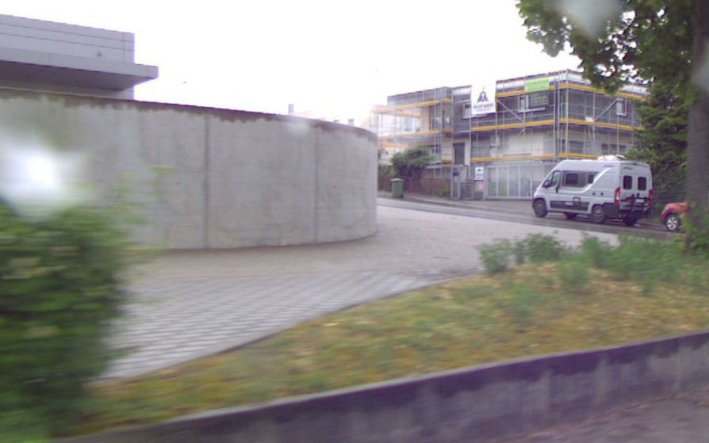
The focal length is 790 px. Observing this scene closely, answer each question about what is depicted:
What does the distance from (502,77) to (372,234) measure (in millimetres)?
35990

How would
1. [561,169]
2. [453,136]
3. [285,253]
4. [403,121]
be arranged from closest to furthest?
[285,253] < [561,169] < [453,136] < [403,121]

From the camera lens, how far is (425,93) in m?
56.3

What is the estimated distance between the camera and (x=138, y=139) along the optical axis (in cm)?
1364

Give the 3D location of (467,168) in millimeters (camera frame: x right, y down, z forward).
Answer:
(7973, -3586, 54525)

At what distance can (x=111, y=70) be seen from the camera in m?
34.2

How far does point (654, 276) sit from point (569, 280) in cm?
129

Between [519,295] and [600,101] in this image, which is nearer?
[519,295]

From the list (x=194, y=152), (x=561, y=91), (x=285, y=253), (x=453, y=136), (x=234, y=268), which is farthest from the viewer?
(x=453, y=136)

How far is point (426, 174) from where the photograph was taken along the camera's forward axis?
4863 centimetres

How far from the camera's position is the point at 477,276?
292 inches

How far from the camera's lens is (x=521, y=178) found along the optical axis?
49.0m

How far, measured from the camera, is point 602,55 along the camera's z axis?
15.8 meters

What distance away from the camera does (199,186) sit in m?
14.2

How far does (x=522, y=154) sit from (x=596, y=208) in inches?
735

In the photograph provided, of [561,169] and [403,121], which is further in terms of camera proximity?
[403,121]

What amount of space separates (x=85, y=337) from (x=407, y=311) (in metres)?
2.20

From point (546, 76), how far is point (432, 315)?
145 ft

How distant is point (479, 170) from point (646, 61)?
109 feet

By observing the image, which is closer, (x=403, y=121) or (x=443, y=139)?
(x=443, y=139)

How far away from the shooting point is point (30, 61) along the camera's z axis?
106ft

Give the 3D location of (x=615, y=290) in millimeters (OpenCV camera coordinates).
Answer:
(2311, 592, 6793)

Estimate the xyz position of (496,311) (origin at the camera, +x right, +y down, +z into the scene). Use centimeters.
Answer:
(106, 64, 573)
